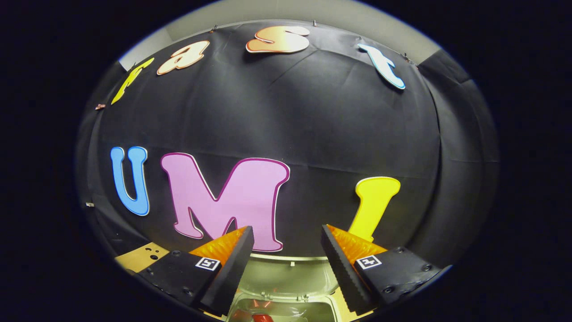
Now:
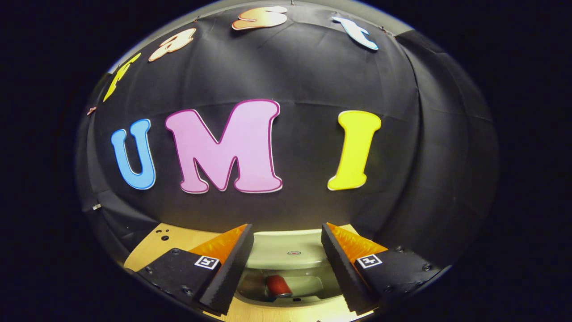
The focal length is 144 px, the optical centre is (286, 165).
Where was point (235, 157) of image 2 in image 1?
[233, 218]
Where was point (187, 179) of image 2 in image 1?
[181, 223]
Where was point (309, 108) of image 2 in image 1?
[324, 173]
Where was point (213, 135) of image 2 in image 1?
[210, 191]
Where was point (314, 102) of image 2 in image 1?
[332, 166]
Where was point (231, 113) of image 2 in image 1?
[232, 171]
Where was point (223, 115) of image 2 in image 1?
[224, 169]
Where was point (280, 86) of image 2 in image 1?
[293, 142]
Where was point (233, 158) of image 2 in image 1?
[231, 218]
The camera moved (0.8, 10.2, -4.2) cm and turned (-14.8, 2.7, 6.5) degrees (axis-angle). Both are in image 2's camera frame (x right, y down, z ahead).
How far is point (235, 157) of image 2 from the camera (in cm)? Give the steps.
In image 1: (233, 218)
Lens distortion: too large to triangulate
Depth by eye ~ 38.8 cm
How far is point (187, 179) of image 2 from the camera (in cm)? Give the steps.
In image 1: (181, 223)
Lens distortion: too large to triangulate
Depth by eye ~ 39.3 cm
